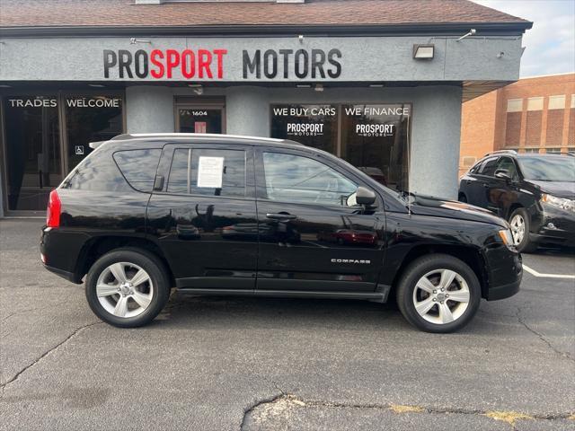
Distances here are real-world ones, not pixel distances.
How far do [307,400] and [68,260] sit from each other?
276 cm

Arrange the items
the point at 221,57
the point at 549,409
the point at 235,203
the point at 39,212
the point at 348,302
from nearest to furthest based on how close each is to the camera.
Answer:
the point at 549,409 < the point at 235,203 < the point at 348,302 < the point at 221,57 < the point at 39,212

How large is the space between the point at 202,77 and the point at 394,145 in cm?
459

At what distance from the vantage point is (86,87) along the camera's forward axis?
10266mm

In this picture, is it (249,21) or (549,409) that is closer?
(549,409)

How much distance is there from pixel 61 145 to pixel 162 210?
7821mm

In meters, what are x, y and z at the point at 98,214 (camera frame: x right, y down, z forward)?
(-1.83, -0.01, 4.29)

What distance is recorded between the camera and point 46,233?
174 inches

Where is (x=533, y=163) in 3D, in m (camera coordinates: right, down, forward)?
(4.73, -0.99, 8.52)

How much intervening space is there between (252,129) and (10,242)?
5.29 metres

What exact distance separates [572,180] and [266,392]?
741cm

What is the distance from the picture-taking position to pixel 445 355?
3.89 metres

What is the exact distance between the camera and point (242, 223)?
4262mm

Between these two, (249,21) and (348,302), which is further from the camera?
(249,21)

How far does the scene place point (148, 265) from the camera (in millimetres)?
4312

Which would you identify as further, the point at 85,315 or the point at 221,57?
the point at 221,57

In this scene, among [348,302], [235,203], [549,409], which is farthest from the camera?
[348,302]

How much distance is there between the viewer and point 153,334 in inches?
167

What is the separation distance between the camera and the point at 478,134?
164 feet

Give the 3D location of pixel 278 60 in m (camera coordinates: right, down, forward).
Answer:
(-0.19, -3.14, 8.98)

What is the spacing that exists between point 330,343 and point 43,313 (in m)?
3.08

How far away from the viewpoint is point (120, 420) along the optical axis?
113 inches

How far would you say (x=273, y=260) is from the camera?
4.31 metres
